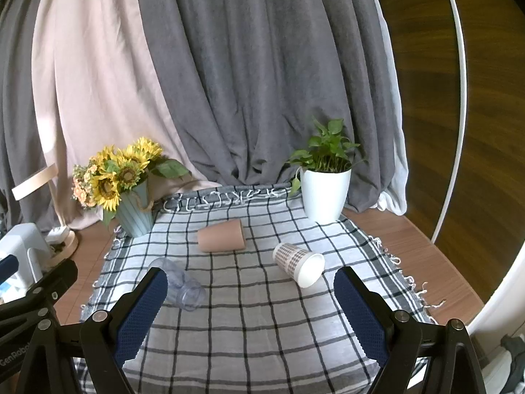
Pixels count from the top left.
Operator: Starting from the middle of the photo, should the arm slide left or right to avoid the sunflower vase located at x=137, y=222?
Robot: Right
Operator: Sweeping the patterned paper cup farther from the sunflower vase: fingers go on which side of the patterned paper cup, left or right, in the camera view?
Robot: Left
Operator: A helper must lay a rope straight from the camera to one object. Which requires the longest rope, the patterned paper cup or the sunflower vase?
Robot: The sunflower vase
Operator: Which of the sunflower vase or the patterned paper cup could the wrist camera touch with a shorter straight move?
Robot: The patterned paper cup
